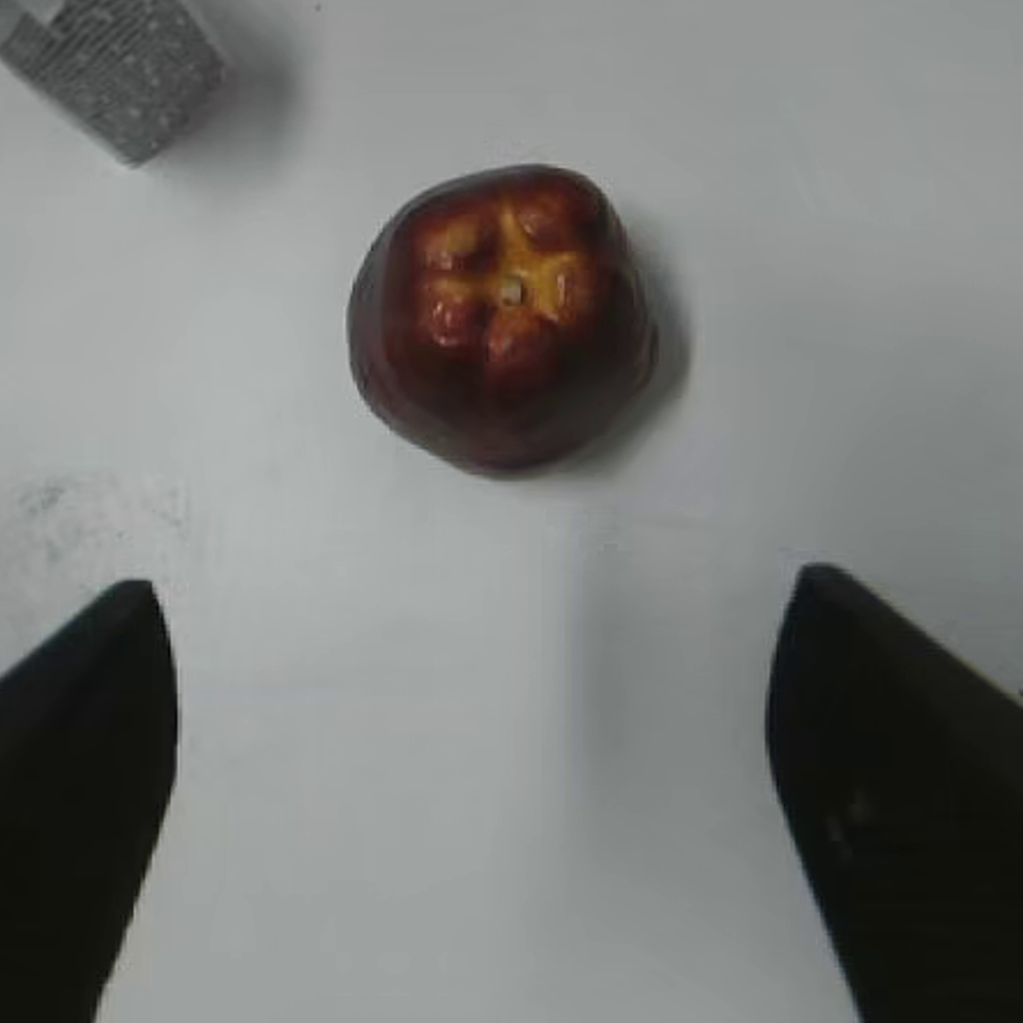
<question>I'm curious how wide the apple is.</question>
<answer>60 mm</answer>
